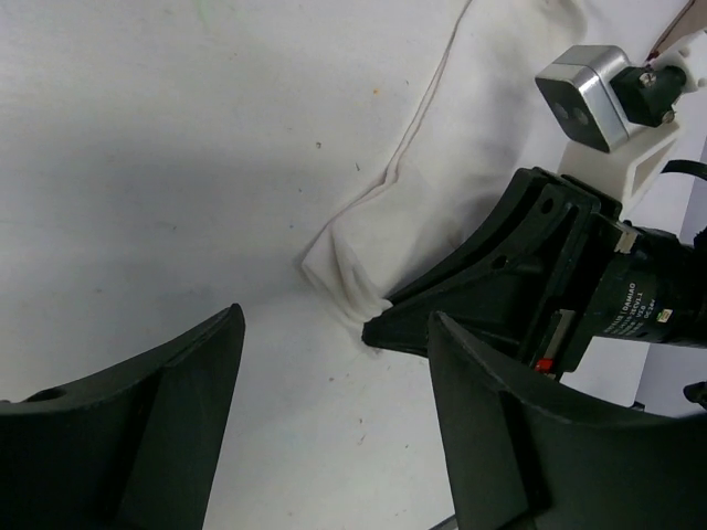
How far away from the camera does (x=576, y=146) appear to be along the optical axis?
0.731 feet

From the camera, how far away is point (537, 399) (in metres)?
0.076

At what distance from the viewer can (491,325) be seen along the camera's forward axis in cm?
22.2

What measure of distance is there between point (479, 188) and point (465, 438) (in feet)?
0.714

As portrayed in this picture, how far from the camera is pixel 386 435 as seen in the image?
28.5 cm

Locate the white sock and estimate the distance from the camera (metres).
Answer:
(376, 236), 0.238 metres

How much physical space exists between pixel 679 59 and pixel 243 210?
7.28 inches

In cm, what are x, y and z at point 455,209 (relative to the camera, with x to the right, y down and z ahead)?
(6.6, -3.7, 27.5)

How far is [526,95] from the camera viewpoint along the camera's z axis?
11.64 inches

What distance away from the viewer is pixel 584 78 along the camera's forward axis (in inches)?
7.15

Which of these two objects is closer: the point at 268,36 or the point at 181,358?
the point at 181,358

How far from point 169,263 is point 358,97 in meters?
0.118

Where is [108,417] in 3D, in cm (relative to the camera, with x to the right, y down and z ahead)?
(-3.9, 2.4, 6.8)

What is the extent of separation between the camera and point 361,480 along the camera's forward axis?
0.280 metres

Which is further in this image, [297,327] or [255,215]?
[297,327]

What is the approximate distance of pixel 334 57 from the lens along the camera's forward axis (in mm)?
198

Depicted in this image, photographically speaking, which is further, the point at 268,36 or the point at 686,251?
the point at 686,251

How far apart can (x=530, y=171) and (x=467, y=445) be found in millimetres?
169
